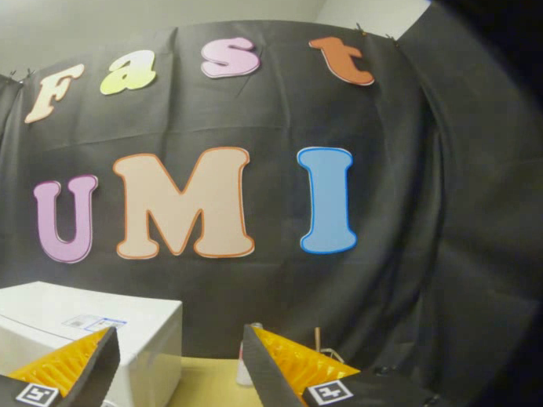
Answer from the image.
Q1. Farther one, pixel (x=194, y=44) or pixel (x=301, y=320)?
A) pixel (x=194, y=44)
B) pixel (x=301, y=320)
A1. A)

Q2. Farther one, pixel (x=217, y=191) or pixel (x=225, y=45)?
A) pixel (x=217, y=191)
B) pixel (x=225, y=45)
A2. B)

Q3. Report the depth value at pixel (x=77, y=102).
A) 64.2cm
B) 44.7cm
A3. A)

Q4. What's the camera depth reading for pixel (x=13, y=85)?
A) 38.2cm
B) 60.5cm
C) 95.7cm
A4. B)

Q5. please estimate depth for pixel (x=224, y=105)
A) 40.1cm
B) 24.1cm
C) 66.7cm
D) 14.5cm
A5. C)

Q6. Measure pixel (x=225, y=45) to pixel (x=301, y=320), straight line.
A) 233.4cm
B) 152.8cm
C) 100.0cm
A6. C)

